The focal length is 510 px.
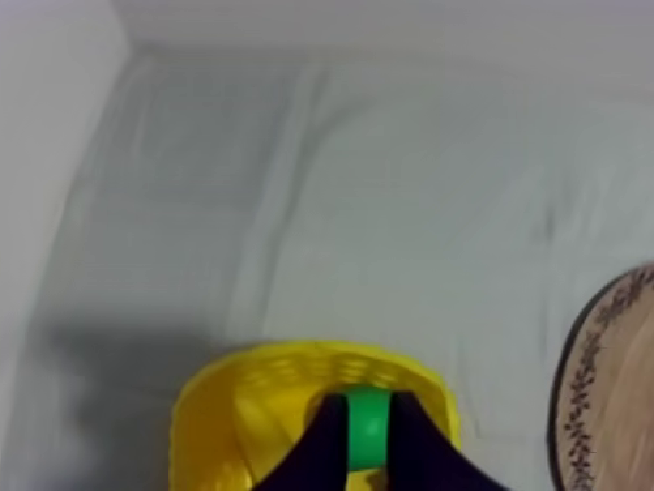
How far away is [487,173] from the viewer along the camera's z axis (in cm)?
49.0

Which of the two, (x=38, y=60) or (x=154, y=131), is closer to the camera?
(x=38, y=60)

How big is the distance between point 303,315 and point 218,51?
338 millimetres

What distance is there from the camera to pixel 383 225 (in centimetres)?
47.5

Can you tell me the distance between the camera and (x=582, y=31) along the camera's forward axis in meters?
0.483

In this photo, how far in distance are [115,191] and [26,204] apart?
0.327 feet

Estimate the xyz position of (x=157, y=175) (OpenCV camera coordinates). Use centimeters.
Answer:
(-17.9, -7.3, 50.8)

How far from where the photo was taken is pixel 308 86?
0.541 m

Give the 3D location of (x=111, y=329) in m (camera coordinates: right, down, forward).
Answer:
(-0.209, 0.080, 0.452)

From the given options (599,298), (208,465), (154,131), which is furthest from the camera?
(154,131)

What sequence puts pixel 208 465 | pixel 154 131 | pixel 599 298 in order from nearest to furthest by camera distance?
pixel 208 465
pixel 599 298
pixel 154 131

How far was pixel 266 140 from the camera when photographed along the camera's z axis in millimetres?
519

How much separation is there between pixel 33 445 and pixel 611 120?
71.5 centimetres

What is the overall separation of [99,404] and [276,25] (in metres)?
0.459

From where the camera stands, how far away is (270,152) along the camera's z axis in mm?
513

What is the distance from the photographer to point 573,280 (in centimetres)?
44.2

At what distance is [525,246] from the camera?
0.458 metres

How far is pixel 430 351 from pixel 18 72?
47.1 cm

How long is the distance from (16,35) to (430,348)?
0.489 m

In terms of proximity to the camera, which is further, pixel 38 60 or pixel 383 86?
pixel 383 86

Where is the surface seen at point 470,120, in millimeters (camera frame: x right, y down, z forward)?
(152, -134, 513)

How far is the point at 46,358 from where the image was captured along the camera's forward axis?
17.44 inches

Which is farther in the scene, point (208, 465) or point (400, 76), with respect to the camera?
point (400, 76)
